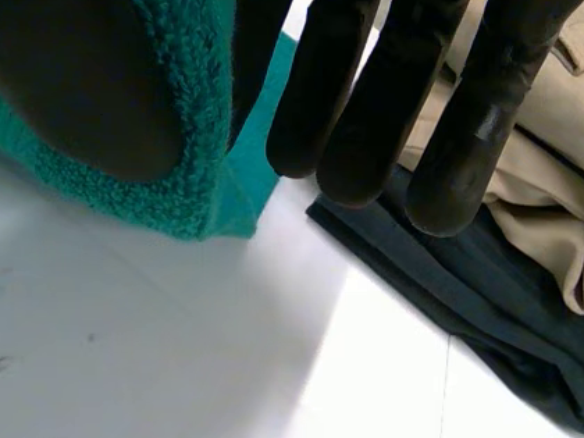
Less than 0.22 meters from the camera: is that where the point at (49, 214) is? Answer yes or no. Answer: yes
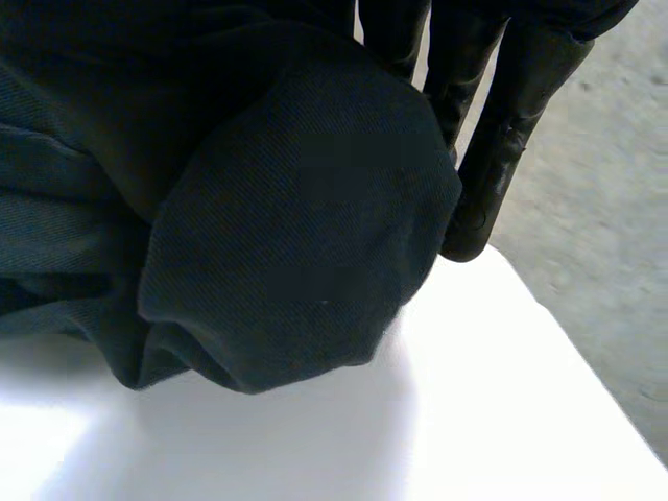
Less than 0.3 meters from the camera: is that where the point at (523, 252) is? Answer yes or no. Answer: no
